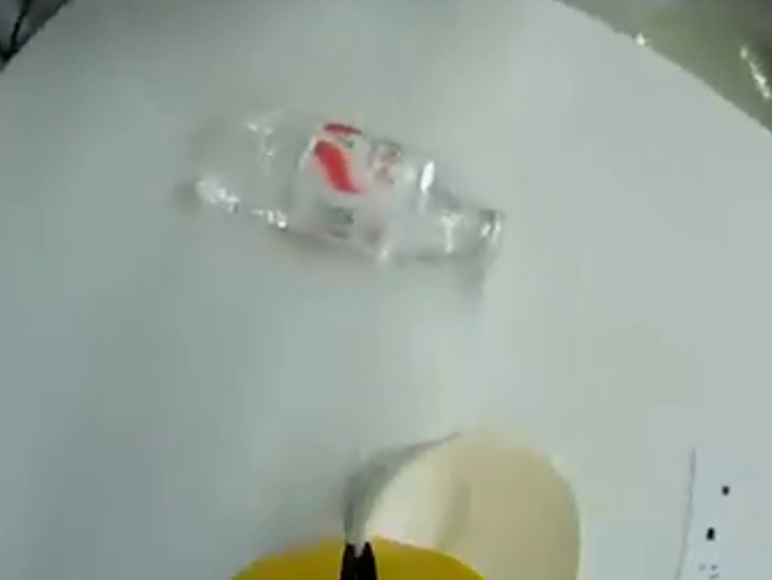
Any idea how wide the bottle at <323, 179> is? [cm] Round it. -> About 6 centimeters
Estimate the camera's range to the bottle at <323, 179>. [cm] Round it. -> About 21 centimeters
